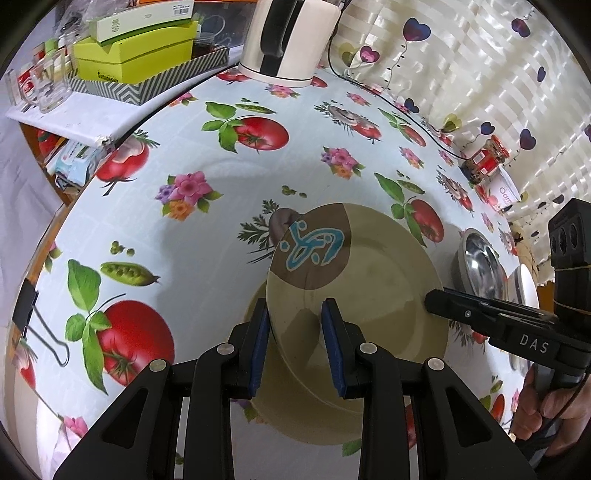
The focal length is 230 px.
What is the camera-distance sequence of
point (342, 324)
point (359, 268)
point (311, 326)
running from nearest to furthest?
point (342, 324), point (311, 326), point (359, 268)

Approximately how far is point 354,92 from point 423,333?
1.594ft

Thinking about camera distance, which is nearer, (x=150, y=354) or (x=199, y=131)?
(x=150, y=354)

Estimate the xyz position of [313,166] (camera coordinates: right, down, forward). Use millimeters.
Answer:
(22, -91, 241)

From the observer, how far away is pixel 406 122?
16.45 inches

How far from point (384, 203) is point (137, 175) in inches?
10.68

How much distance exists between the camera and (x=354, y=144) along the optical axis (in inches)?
11.39

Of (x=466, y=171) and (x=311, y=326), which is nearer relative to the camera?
(x=311, y=326)

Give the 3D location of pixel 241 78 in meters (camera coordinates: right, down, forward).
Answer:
(-0.089, -0.289, 0.299)

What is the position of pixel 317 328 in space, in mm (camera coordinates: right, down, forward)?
(14, 45, 122)

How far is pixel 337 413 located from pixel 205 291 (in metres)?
0.122

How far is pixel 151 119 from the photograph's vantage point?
0.203m

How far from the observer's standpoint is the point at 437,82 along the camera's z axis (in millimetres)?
345

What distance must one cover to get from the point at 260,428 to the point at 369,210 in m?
0.185

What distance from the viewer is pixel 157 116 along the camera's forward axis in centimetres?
20.7

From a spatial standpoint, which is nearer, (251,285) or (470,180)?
(251,285)

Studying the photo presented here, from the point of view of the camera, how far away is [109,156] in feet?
0.551

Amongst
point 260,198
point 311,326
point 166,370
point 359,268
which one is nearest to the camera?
point 166,370

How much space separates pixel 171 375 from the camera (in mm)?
64

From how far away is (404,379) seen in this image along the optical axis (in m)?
0.064

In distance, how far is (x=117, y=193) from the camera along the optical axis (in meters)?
0.161

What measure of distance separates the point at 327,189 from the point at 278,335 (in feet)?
0.552

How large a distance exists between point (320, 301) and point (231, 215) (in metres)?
0.107
